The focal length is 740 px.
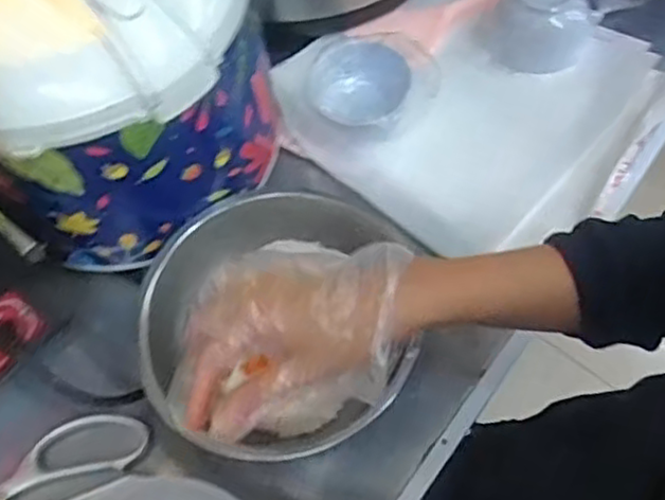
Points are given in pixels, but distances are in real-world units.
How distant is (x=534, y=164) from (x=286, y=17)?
268mm

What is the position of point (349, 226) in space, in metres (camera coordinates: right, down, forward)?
(0.014, -0.019, 0.581)

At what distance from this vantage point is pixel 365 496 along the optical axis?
1.719ft

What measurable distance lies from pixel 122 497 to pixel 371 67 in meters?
0.40

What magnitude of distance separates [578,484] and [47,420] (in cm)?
38.4

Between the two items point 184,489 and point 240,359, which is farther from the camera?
point 184,489

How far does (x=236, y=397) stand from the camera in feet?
1.35

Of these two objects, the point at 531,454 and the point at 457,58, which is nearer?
the point at 531,454

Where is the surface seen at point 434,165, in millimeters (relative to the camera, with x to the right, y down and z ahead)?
(88, -73, 628)

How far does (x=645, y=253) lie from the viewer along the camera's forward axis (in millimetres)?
429

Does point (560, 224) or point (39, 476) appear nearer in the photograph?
point (39, 476)

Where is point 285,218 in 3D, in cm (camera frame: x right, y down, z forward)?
(-3.7, -2.5, 58.9)

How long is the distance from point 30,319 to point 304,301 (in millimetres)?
247

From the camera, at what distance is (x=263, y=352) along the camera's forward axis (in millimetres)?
396

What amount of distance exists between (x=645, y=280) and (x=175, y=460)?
34.1 centimetres

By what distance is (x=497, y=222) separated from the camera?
24.12 inches

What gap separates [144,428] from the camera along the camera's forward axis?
55.2 centimetres

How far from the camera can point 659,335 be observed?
44.2 centimetres

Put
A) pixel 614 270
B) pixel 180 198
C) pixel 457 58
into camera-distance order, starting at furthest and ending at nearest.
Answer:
1. pixel 457 58
2. pixel 180 198
3. pixel 614 270

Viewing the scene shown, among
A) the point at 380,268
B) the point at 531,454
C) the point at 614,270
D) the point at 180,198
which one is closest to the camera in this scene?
the point at 380,268

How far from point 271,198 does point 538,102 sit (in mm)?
270

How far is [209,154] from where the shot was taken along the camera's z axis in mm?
531

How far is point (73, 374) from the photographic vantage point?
57.8 cm
